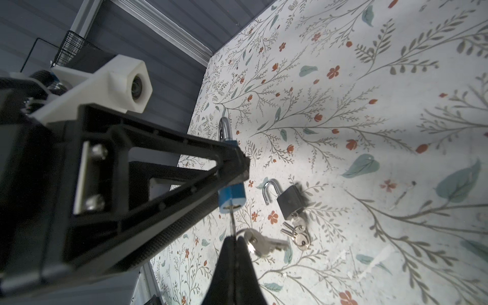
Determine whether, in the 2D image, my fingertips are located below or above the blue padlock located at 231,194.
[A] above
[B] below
B
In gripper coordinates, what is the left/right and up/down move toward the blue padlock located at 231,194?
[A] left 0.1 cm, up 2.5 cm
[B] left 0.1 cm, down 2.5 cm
A
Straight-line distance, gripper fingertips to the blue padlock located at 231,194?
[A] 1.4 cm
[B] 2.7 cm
B
